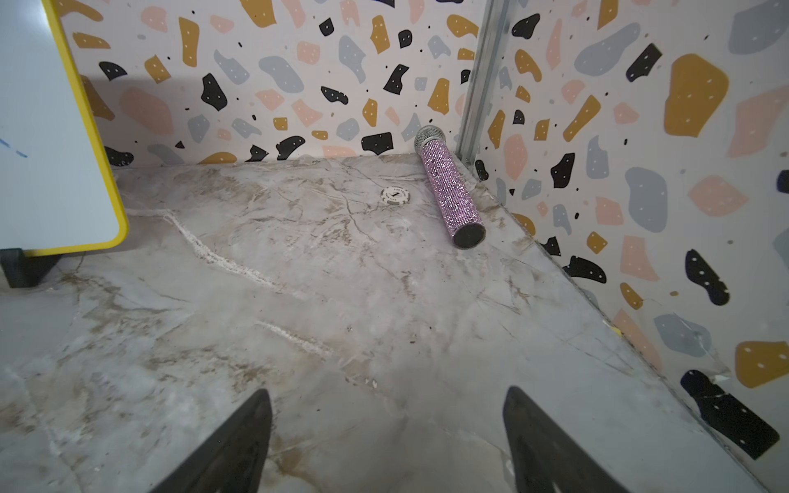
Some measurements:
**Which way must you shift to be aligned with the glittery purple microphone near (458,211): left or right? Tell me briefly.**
Going by the photo, right.

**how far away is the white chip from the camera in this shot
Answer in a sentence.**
Its depth is about 0.37 metres.

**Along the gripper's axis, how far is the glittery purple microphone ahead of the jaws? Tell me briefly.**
0.22 metres in the pointing direction.

